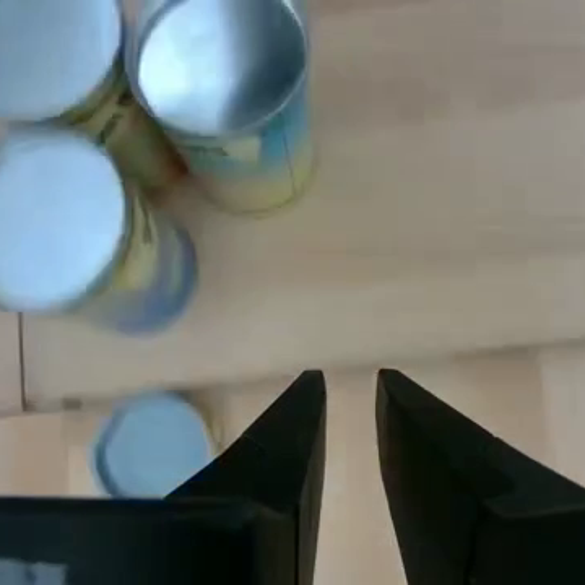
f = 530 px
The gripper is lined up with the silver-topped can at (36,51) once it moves 0.10 meters to the left and 0.07 meters up.
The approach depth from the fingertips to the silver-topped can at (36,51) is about 0.11 meters.
